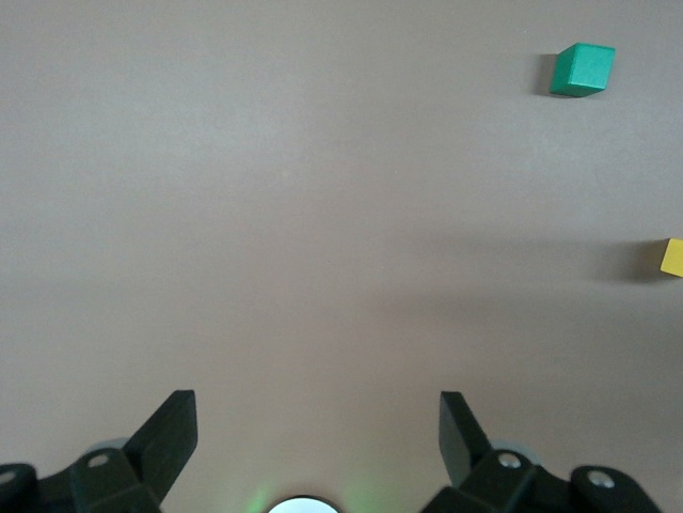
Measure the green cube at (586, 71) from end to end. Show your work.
Actual size: about 6.3 cm
Edges: (556, 64), (608, 76)
Apparent size = sqrt((608 - 556)^2 + (76 - 64)^2) = 53 px
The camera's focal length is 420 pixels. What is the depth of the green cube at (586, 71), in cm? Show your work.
Distance = focal length * actual size / apparent size = 420 * 6.3 / 53 = 49.9 cm
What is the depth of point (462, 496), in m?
0.085
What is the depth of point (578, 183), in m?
0.583
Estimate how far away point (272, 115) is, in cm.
56.9
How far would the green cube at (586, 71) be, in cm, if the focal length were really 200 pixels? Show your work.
Distance = focal length * actual size / apparent size = 200 * 6.3 / 53 = 23.8 cm
